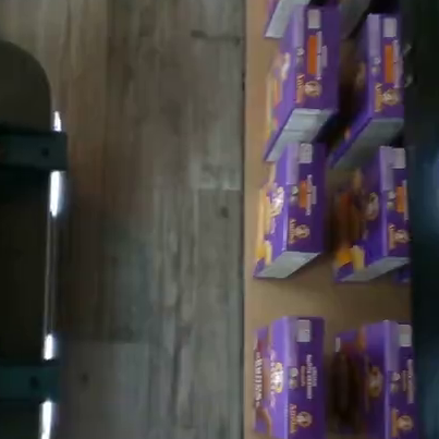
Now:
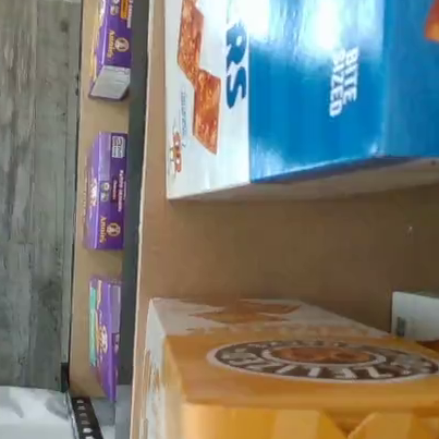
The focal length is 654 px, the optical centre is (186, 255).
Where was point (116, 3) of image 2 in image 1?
[294, 194]
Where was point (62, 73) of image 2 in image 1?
[222, 256]
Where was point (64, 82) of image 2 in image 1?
[225, 264]
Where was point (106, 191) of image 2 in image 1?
[294, 377]
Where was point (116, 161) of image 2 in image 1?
[302, 346]
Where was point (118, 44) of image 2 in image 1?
[298, 230]
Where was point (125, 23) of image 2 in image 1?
[304, 210]
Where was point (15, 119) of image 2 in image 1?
[180, 302]
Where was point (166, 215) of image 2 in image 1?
out of view
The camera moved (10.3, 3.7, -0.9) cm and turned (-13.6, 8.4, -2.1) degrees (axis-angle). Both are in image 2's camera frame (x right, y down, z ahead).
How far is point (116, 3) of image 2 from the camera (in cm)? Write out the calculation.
In image 1: (294, 194)
Lens distortion: small
With the camera's turn undone = (294, 194) rotated by (13.6, -8.4, 2.1) degrees = (205, 35)
Disparity in x = 205 - 116 = 89 px
Pixels from centre = 205 - 186 = 19 px
Depth = (focal length * move right - pixels from centre * move ahead) / disparity = (654 * 10.3 - 19 * (-0.9)) / 89 = (6736.2 - (-17.1)) / 89 = 6753.3 / 89 = 75.9 cm
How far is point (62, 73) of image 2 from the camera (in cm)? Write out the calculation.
In image 1: (222, 256)
Lens distortion: small
With the camera's turn undone = (222, 256) rotated by (13.6, -8.4, 2.1) degrees = (128, 97)
Disparity in x = 128 - 62 = 66 px
Pixels from centre = 128 - 186 = -58 px
Depth = (focal length * move right - pixels from centre * move ahead) / disparity = (654 * 10.3 - (-58) * (-0.9)) / 66 = (6736.2 - 52.2) / 66 = 6684 / 66 = 101.3 cm
